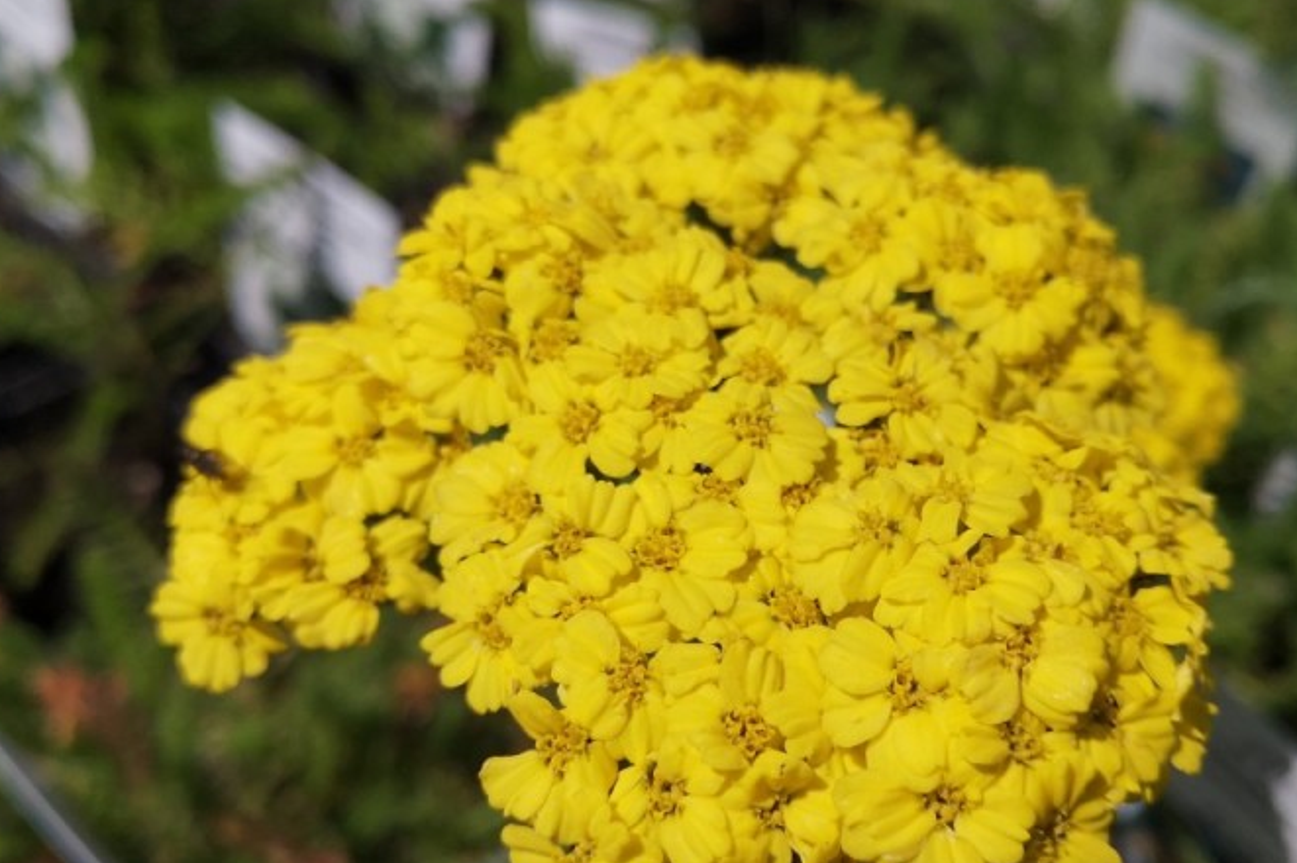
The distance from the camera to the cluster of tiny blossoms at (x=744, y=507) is 14.2 cm.
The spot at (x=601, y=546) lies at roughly 14.0 cm from the camera.
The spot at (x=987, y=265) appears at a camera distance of 15.2 cm.
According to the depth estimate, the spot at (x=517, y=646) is 13.9 cm from the camera.
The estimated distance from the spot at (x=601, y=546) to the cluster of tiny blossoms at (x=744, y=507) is 1.0 cm.
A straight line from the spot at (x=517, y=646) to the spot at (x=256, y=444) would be 2.5 cm long.
